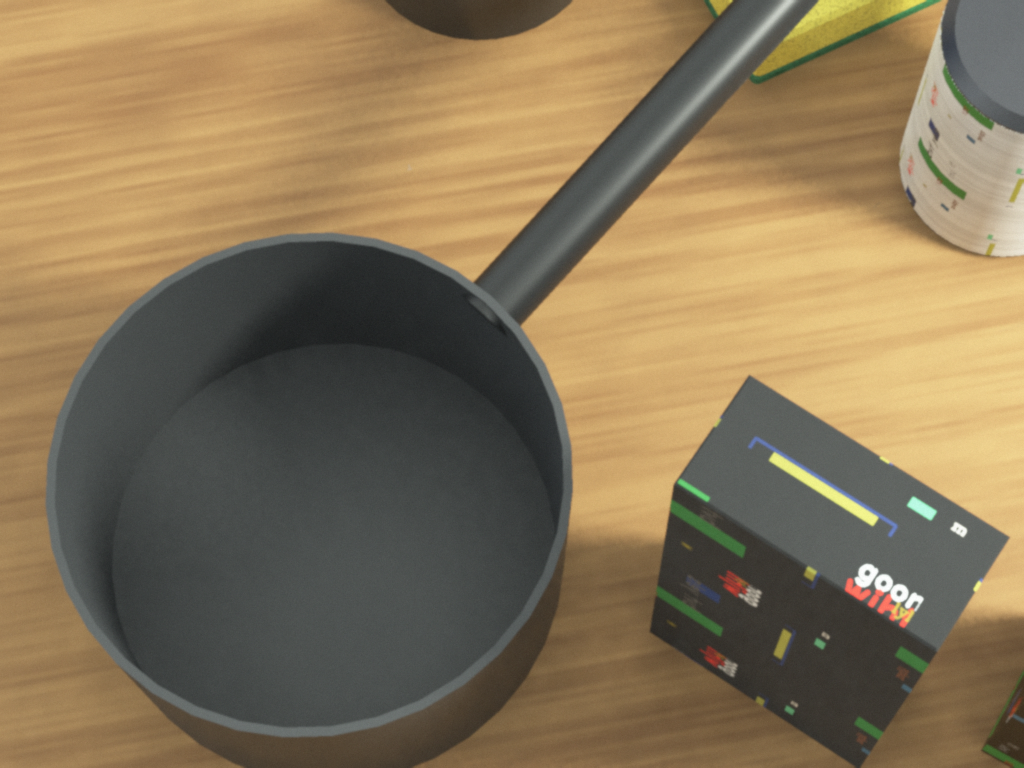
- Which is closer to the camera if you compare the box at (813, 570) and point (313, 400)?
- the box at (813, 570)
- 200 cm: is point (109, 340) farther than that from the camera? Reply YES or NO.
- NO
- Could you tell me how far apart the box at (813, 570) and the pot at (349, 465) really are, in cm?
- 24.4 cm
